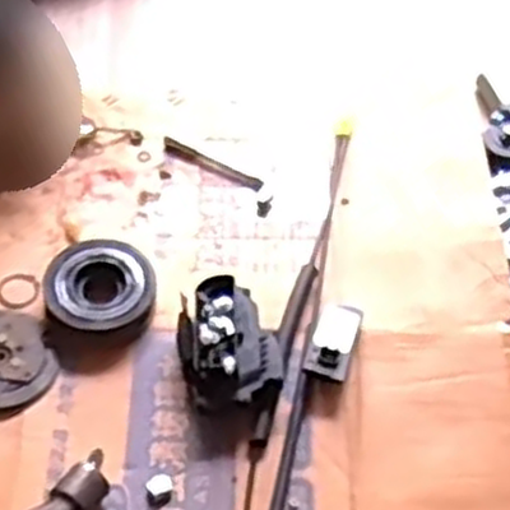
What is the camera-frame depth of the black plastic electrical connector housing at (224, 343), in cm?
86.6
